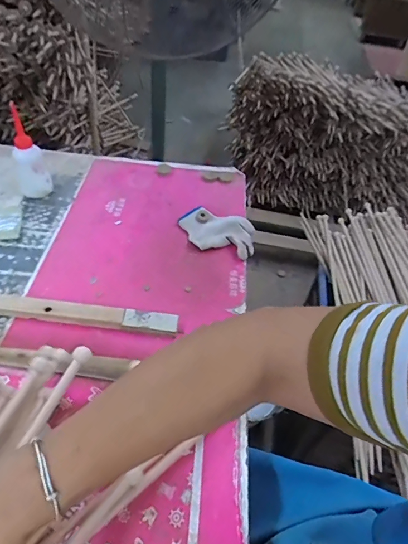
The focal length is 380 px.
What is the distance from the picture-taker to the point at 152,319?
563mm

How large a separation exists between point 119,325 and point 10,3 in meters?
1.089

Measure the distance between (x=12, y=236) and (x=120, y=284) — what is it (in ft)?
0.758

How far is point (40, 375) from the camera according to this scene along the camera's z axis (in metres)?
0.405

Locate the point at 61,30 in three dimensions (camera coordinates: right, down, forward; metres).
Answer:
(-0.424, -0.720, 1.120)

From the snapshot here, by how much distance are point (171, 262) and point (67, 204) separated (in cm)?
26.6

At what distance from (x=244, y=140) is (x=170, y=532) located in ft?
4.678

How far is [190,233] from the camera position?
70.7cm

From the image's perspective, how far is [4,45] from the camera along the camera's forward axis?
105.2 centimetres

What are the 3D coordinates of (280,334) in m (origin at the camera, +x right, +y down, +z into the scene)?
(0.057, 0.046, 0.279)

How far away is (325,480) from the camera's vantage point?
458 mm

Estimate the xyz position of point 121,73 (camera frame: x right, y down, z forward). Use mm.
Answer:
(-481, -1151, 2185)

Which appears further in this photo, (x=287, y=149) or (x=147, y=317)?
(x=287, y=149)

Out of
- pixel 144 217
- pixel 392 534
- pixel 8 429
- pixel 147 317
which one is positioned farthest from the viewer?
pixel 144 217

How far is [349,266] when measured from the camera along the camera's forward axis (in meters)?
1.015

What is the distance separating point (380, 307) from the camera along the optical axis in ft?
0.815

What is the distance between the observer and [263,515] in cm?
44.8

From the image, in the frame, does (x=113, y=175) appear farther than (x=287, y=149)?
No

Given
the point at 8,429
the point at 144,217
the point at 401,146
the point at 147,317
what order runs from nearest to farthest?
1. the point at 8,429
2. the point at 147,317
3. the point at 144,217
4. the point at 401,146

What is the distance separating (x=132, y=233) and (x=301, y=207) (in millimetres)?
1162

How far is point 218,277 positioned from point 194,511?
0.350 metres

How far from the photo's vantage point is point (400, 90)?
194.6 cm

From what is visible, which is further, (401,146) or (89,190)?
(401,146)
